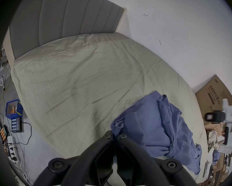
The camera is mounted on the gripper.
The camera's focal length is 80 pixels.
distance from camera to the point at (x=65, y=111)	6.7 in
distance the point at (x=61, y=70) to the point at (x=84, y=54)	5.7 in
the point at (x=84, y=54) depth	12.9 in
depth reading for the point at (x=70, y=38)	15.6 in
farther object (the point at (x=129, y=103) | the point at (x=112, y=63))	the point at (x=112, y=63)
spatial distance the point at (x=112, y=63) to the point at (x=129, y=103)	8.1 in
the point at (x=61, y=70) distance to camera	9.1 in
estimated depth of the point at (x=109, y=102)	9.1 in
